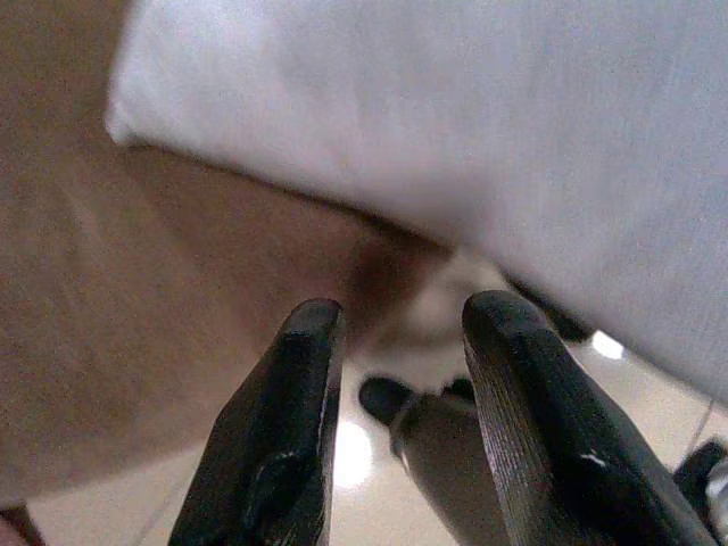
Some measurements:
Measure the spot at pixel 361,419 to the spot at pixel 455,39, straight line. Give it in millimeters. Looks like 597 mm.
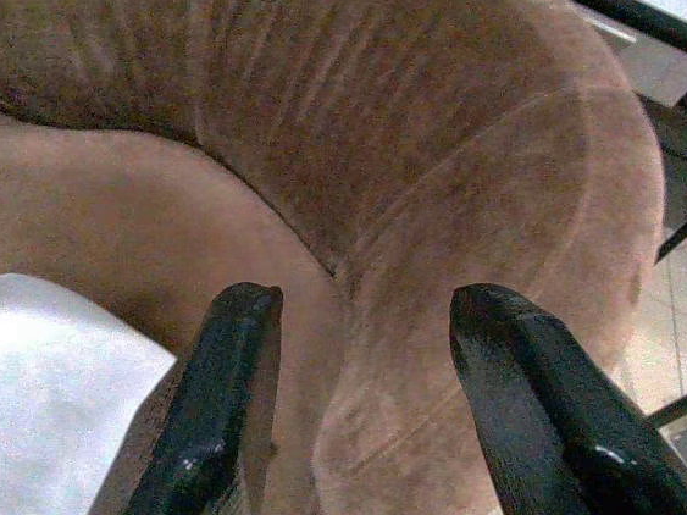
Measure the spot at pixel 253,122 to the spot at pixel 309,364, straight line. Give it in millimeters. Looks like 317 mm.
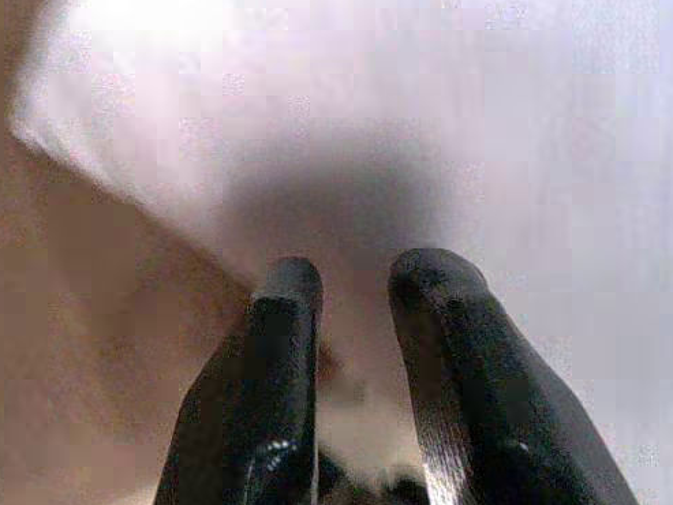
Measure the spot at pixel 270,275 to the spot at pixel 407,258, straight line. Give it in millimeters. Looks like 23 mm.
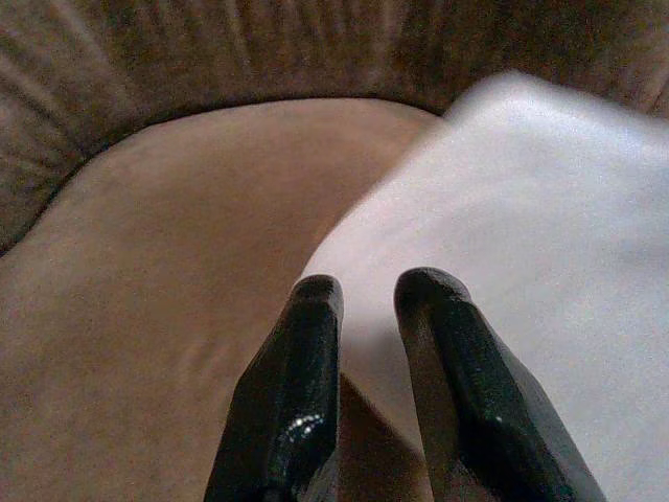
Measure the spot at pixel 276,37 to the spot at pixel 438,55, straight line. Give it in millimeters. Looks like 186 mm.
